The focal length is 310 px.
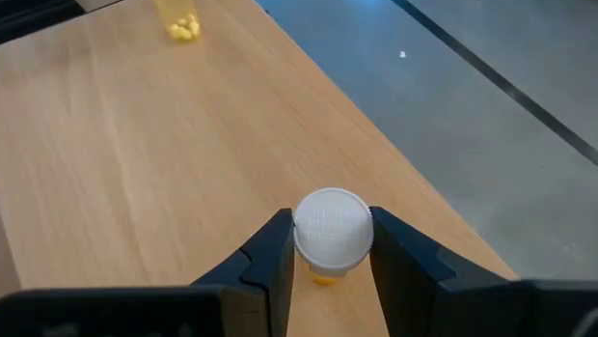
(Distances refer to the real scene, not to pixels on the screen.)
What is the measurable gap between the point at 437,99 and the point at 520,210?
58.9cm

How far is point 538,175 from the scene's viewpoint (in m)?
1.295

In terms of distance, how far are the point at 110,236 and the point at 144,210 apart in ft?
0.064

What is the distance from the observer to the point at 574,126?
1407 millimetres

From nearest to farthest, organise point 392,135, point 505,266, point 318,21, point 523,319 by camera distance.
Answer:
point 523,319, point 505,266, point 392,135, point 318,21

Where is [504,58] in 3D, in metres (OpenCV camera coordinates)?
(1.066, -0.570, 1.588)

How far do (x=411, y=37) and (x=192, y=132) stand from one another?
173.4cm

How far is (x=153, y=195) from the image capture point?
0.169m

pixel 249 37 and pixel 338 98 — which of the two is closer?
pixel 338 98

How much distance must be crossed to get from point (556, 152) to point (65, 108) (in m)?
1.720

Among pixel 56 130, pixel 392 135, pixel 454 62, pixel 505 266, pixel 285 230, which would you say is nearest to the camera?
pixel 285 230

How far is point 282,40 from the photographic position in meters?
0.222

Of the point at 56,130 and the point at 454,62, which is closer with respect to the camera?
the point at 56,130

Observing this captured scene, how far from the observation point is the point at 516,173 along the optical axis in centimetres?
129.8

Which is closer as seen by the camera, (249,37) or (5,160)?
(5,160)

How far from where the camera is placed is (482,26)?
66.60 inches

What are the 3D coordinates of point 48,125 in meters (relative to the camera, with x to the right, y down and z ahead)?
(-0.149, -0.026, 0.186)

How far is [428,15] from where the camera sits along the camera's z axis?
5.636ft

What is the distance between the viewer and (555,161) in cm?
132.6

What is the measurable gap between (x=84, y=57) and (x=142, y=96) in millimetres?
55

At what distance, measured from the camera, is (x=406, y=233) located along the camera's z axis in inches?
3.28

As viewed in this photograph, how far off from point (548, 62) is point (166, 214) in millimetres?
2050

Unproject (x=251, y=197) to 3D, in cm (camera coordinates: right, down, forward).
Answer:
(-2.6, 1.6, 17.1)
